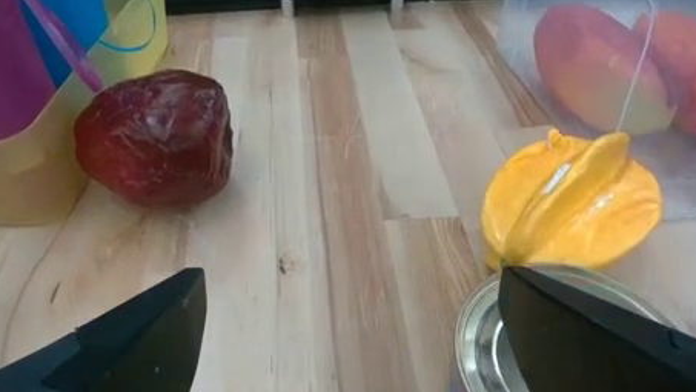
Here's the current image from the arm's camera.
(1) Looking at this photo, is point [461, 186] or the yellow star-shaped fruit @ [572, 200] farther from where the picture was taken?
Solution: point [461, 186]
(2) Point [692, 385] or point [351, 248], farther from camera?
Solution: point [351, 248]
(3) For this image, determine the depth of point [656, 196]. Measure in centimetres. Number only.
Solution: 24.4
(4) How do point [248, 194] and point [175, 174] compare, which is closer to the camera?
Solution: point [175, 174]
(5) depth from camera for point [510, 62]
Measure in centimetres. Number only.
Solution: 40.7
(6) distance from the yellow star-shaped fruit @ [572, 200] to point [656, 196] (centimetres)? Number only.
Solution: 4.7
